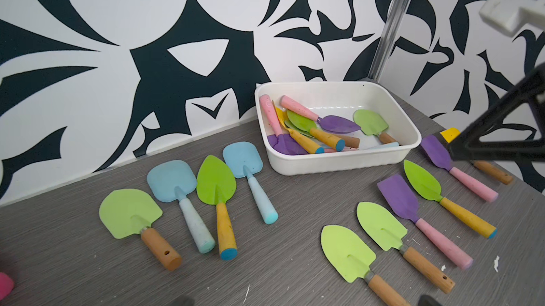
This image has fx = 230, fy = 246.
### Hey, how wide's the white storage box in mm?
352 mm.

